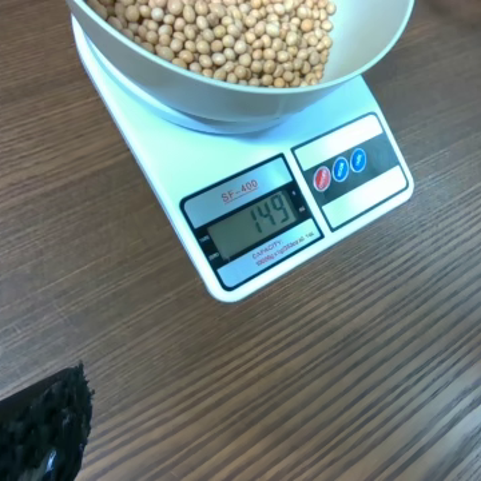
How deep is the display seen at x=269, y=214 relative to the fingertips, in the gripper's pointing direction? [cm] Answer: Approximately 15.8 cm
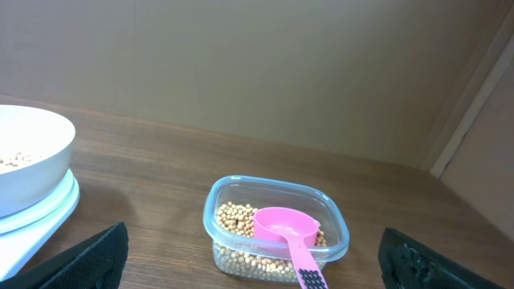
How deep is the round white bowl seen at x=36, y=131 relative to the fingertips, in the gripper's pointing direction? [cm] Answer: Approximately 23.6 cm
